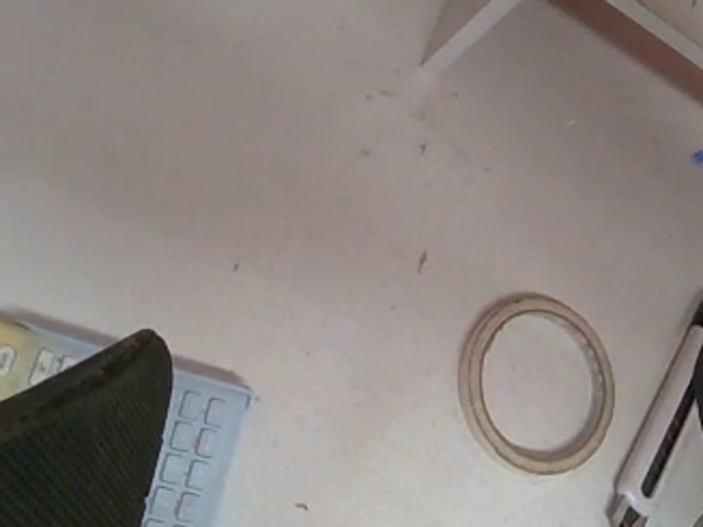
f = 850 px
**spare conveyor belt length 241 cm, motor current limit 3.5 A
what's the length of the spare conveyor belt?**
241 cm

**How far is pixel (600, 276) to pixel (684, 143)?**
Approximately 0.13m.

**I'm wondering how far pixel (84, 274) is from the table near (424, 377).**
roughly 0.16m

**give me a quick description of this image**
A close view down onto a scuffed pale surface with a thin tan ring like a tape roll, part of a light blue keypad-like object behind a dark ridged finger, and a white and black tool at the right edge.

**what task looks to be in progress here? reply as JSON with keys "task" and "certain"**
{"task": "unclear, possibly moving in to pick something up from the work surface", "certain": false}

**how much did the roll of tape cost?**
can't tell from the photo

